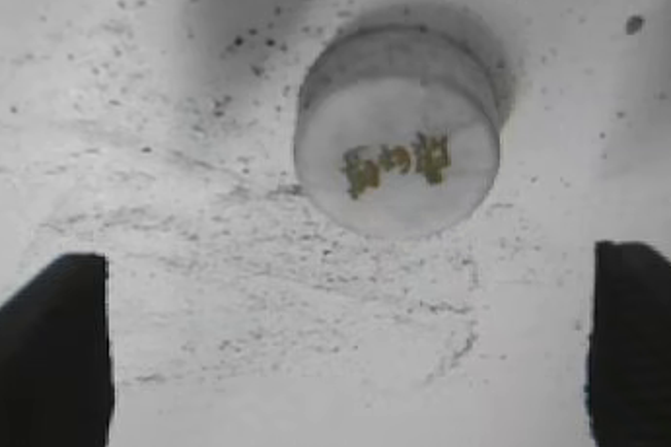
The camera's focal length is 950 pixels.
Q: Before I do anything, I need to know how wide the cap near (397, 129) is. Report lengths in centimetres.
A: 2.8 cm.
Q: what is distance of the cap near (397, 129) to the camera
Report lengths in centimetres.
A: 12.7 cm.
